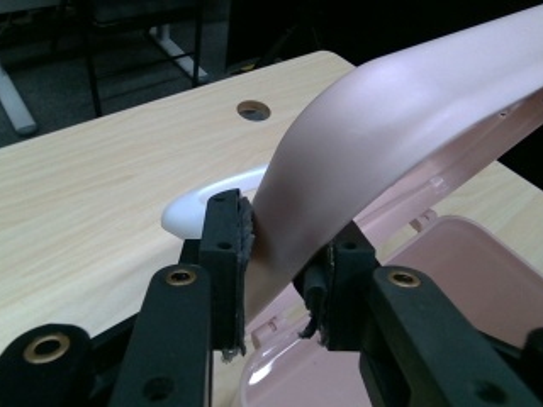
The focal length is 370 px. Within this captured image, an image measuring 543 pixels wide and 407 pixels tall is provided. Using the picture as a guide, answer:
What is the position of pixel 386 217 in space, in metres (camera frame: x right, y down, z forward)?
(0.089, 0.011, 0.297)

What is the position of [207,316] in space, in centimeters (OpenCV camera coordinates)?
(-1.1, 1.9, 6.1)

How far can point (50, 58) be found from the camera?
5.086 feet

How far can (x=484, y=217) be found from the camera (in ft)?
1.574

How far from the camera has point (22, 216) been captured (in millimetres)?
350

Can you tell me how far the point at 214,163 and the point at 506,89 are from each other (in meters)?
0.387

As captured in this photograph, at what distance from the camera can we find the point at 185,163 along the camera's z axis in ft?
1.444

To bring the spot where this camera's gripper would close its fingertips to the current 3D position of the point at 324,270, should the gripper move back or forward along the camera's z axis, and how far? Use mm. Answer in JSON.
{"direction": "back", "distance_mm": 30}

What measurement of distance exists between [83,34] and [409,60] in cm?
126.5

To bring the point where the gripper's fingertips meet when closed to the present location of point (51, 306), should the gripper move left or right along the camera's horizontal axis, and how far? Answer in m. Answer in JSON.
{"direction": "left", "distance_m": 0.189}

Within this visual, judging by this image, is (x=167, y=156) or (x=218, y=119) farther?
(x=218, y=119)

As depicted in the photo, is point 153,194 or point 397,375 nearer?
point 397,375

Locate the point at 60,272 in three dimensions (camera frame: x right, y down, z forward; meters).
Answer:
(-0.194, 0.063, 0.321)

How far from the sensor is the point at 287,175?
3.45 inches

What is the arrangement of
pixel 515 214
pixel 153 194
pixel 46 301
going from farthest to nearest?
pixel 515 214 > pixel 153 194 > pixel 46 301

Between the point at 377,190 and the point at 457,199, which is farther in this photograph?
the point at 457,199

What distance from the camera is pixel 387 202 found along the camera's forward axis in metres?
0.295

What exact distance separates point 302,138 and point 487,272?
0.872 ft

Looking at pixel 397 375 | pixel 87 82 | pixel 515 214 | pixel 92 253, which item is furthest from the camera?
pixel 87 82

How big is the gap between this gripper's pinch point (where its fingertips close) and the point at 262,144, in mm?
386

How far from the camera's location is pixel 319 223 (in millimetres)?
83

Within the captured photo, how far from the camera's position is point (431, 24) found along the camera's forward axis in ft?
3.485

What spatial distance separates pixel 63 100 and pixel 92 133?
3.854 feet

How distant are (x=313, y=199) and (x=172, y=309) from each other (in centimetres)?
3.9

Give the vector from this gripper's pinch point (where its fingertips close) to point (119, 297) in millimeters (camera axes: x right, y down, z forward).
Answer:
(-136, 77, 205)

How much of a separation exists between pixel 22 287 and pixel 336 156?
335mm

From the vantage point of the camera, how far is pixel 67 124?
1316 mm
